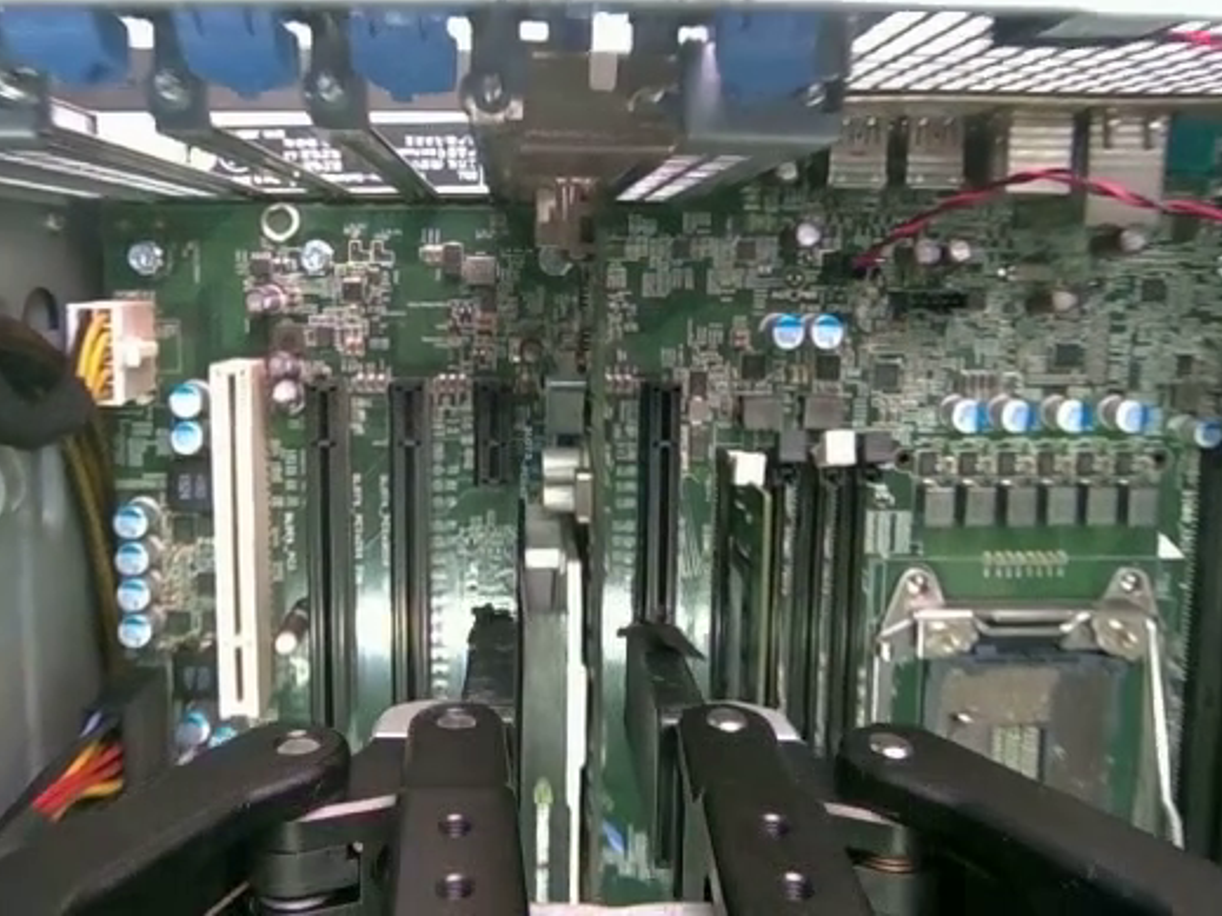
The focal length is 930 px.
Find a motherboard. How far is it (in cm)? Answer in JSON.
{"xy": [886, 469], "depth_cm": 23.2}
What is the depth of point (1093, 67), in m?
0.163
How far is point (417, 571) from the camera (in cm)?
23.3
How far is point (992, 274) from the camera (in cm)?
22.9
